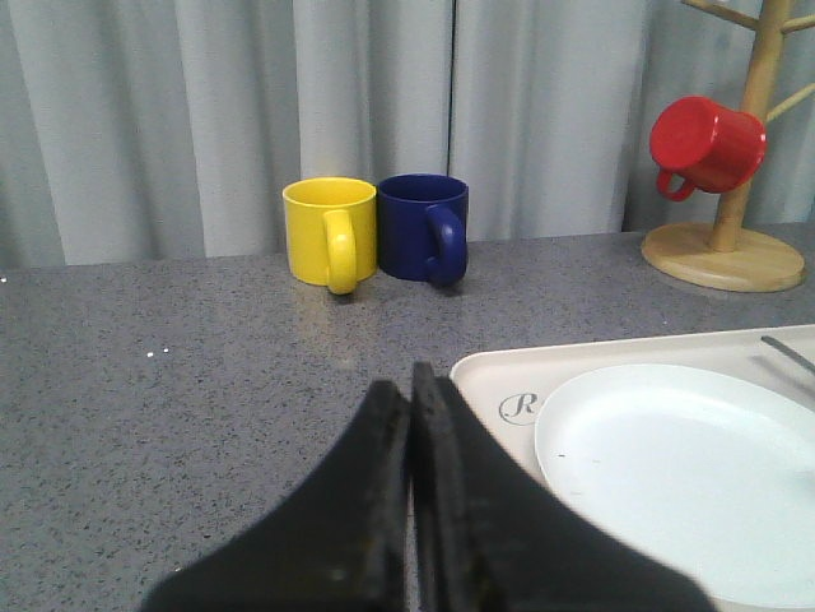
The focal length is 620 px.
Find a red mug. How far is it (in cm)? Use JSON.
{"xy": [708, 143], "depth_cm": 51.4}
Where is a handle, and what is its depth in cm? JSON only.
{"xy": [340, 273], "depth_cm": 53.8}
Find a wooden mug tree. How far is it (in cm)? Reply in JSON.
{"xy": [720, 255], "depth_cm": 62.2}
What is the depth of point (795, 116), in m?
0.69
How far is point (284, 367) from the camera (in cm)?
46.6
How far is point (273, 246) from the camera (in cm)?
67.4
